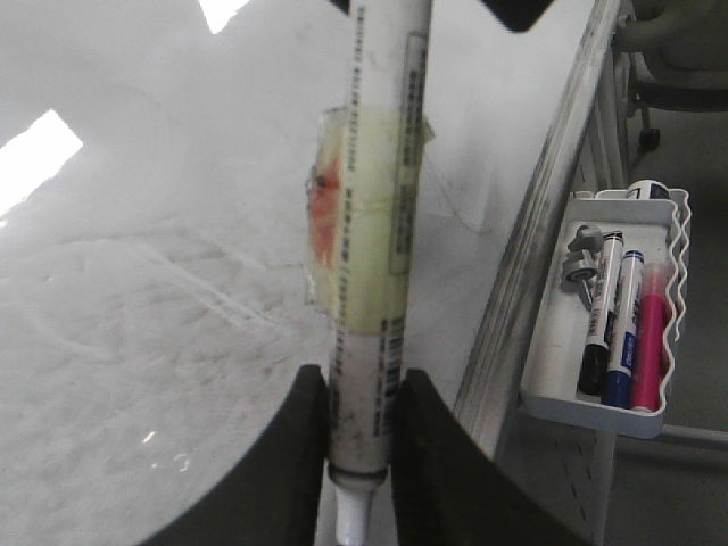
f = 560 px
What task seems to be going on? A marker is being handled at a whiteboard, perhaps to write on it or put it away in the tray.
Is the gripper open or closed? The gripper looks closed around a white marker.
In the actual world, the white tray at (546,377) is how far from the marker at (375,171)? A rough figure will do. 33 cm
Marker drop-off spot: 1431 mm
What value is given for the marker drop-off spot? 1431 mm
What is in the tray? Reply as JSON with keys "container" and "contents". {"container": "light grey tray", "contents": ["black-and-white marker", "blue-and-white marker", "pinkish-red marker", "small grey knob-shaped objects"]}
